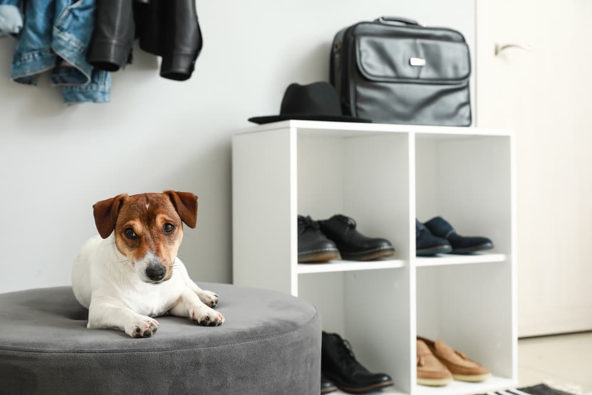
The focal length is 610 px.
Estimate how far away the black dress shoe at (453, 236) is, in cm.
199.0
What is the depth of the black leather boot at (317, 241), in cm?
170.7
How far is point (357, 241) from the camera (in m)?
1.809
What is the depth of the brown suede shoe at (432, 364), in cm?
185.4
